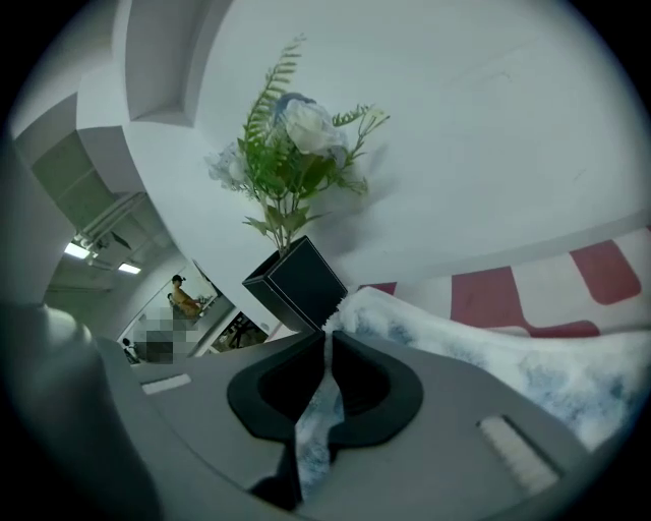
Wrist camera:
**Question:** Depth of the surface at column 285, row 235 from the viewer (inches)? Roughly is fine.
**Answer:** 8 inches

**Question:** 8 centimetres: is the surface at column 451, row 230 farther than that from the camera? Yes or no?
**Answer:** yes

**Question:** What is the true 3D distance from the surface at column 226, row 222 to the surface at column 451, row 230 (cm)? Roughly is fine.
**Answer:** 46 centimetres

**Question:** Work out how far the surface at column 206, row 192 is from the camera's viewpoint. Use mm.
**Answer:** 315 millimetres

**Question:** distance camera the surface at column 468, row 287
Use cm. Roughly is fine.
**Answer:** 12 centimetres

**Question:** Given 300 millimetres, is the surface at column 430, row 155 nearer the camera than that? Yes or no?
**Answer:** yes

